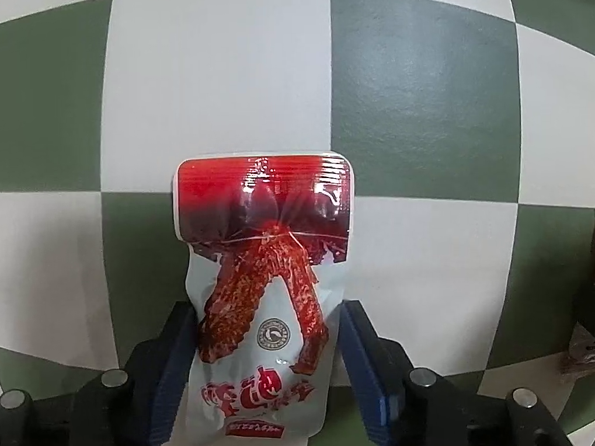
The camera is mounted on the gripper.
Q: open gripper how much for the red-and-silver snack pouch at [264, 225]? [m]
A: 0.052 meters
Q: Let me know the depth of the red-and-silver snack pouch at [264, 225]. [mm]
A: 117 millimeters
